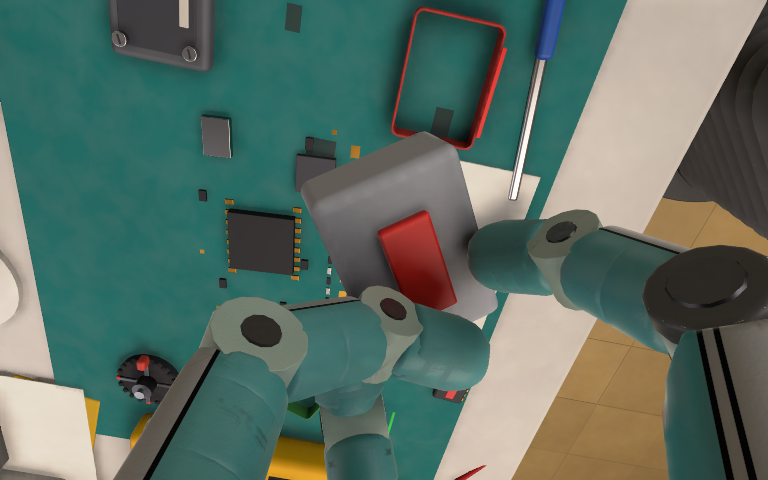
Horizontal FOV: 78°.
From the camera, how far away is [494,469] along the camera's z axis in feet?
2.931

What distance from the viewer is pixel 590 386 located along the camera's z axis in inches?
70.45

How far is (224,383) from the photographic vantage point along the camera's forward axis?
7.0 centimetres

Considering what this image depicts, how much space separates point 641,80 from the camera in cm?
54.8

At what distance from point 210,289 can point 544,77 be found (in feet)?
1.780

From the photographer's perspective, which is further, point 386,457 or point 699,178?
point 699,178

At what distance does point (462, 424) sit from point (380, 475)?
2.574 feet

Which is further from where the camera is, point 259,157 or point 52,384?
point 52,384

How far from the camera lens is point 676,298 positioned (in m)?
0.071

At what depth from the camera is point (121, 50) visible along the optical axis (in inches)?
20.81

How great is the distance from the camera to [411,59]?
1.778 ft

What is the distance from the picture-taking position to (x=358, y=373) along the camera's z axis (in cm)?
9.6

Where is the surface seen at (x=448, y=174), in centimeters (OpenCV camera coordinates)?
(1.6, -1.6, 11.8)

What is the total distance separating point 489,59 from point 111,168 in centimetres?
49.8

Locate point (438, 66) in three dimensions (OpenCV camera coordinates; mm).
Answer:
(63, -199, 544)

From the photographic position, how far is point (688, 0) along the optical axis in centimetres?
50.7

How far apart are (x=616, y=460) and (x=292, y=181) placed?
2013 mm

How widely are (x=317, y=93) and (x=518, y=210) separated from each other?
296mm

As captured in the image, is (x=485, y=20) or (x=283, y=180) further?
(x=283, y=180)

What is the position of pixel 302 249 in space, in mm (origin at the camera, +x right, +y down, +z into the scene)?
(-115, 13, 671)

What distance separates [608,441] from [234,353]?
7.312 feet

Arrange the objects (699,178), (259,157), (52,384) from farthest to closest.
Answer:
(699,178), (52,384), (259,157)

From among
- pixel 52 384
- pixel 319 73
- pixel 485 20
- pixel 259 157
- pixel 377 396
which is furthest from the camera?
pixel 52 384
